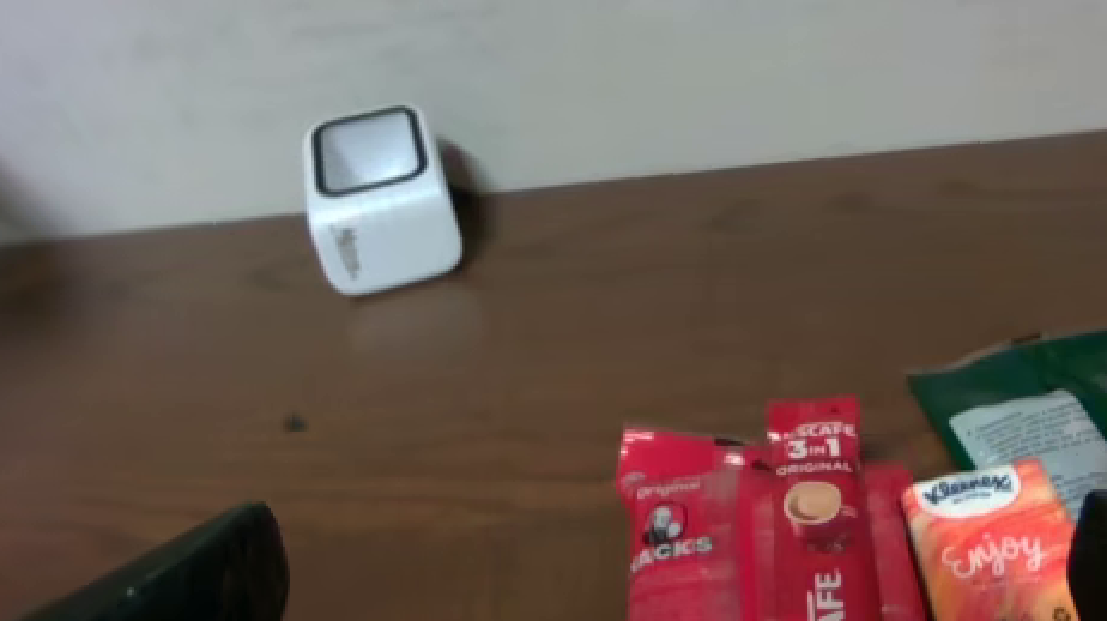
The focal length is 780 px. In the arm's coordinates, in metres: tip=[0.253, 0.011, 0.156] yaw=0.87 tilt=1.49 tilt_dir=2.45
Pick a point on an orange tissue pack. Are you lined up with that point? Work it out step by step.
Orange tissue pack: pixel (997, 574)
Going straight down, the gripper lands: below the picture
Offset right in the picture ≈ 0.085 m
Offset up in the picture ≈ 0.102 m
Picture right, in the arm's axes = (cos(yaw), sin(yaw)) = (cos(0.87), sin(0.87)) = (0.645, 0.764)
Picture up, in the arm's axes = (-sin(yaw), cos(yaw)) = (-0.764, 0.645)
Move = offset right × picture right + offset up × picture up = 0.085 × (0.645, 0.764) + 0.102 × (-0.764, 0.645) = (-0.023, 0.131) m
New position = tip + move = (0.253, 0.011) + (-0.023, 0.131) = (0.230, 0.142) m
Length of the move = √((-0.023)² + 0.131²) = 0.133 m
Lined up (within 0.02 m)? 0.133 ≥ 0.02, so no
